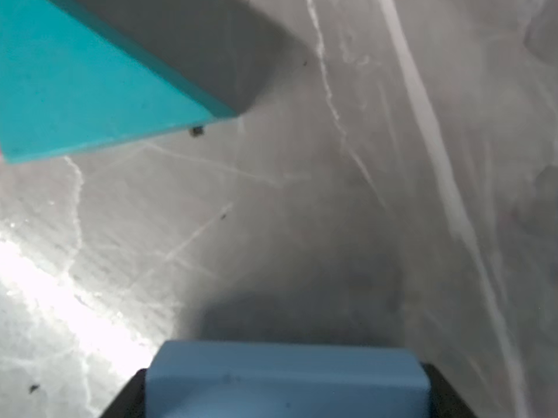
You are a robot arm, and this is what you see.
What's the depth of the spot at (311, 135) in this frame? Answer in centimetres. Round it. 10 cm
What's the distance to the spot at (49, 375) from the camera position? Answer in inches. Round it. 4 in
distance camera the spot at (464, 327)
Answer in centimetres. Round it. 11 cm
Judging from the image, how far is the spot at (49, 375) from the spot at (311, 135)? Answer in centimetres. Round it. 9 cm
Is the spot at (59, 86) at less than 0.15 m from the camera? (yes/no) yes
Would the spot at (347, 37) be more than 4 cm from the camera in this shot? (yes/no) yes
